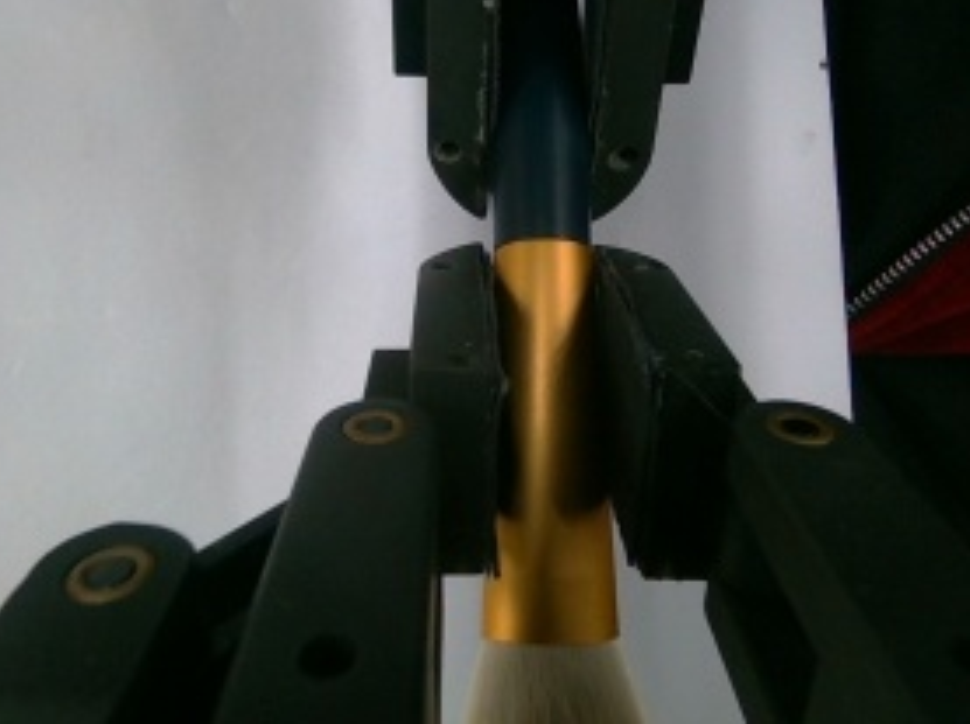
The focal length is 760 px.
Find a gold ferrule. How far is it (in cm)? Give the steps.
Location: (551, 589)
Edges: (549, 243), (549, 641)
Apparent size = 641 − 243 = 398 px
Physical size ≈ 4.4 cm
Depth = focal length × physical size ÷ apparent size = 760 × 4.4 ÷ 398 = 8.4 cm
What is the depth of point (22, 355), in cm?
16.7
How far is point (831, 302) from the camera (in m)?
0.194
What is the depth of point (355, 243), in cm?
17.8
